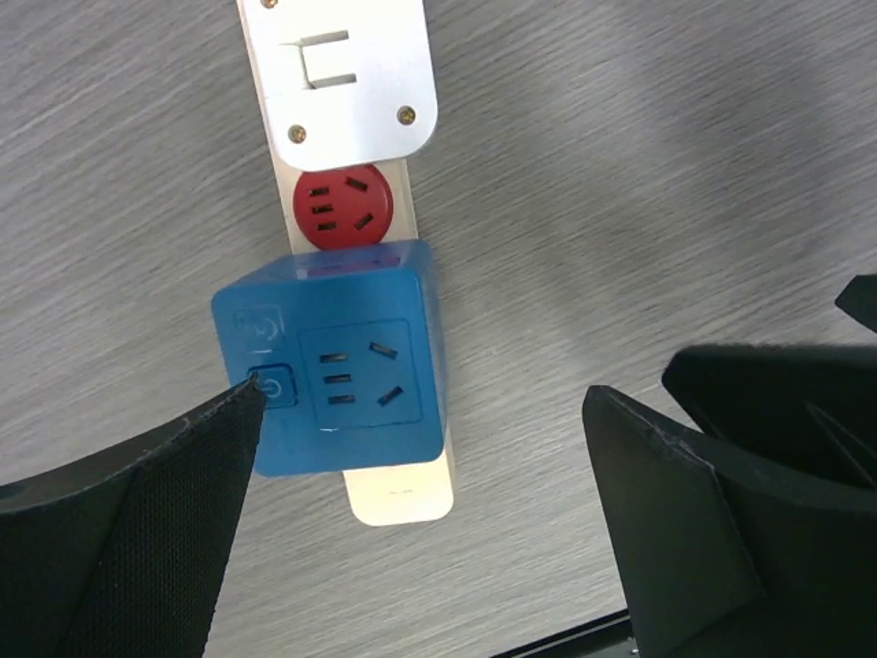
- Tell me: is the beige power strip at <413, 492> closer to or farther from the camera than the blue cube plug at <336, 329>?
- Farther
- Along the image's horizontal axis, which side of the blue cube plug at <336, 329> do the jaws fall on?
- Right
- Which vertical direction in the image is the beige power strip at <413, 492> from the blue cube plug at <336, 329>? Answer up or down.
- Down
